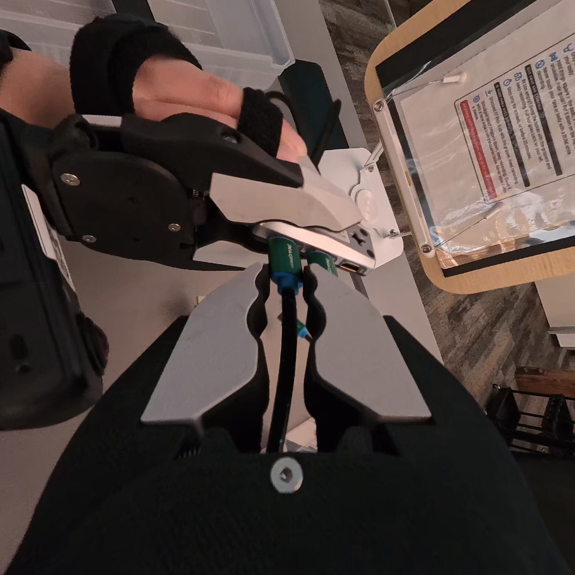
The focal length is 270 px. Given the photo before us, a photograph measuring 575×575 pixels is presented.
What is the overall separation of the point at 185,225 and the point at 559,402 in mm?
2663

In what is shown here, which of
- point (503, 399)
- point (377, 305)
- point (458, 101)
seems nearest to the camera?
point (458, 101)

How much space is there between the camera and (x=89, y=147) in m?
0.10

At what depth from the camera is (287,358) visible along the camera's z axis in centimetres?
13.0

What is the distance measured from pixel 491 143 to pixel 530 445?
2.80 metres

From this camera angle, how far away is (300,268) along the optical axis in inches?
5.79

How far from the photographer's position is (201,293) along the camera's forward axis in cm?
32.5

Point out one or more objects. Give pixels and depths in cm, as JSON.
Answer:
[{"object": "green plug", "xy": [281, 254], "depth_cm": 14.4}, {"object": "switch", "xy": [321, 240], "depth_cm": 15.7}]

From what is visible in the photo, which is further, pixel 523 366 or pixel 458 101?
pixel 523 366

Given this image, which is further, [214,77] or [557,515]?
[557,515]

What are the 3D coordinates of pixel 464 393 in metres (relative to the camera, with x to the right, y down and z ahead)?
(0.044, 0.027, 0.068)

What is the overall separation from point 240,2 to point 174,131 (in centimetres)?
39.7

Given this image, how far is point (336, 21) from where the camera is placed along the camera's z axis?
6.022 feet

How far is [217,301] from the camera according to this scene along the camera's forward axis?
0.335 feet

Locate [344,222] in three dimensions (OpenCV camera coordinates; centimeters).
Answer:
(3.2, -3.7, 15.2)

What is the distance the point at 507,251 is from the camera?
0.33 metres

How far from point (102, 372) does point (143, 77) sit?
12.6 cm

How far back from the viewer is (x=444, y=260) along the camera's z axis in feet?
1.18
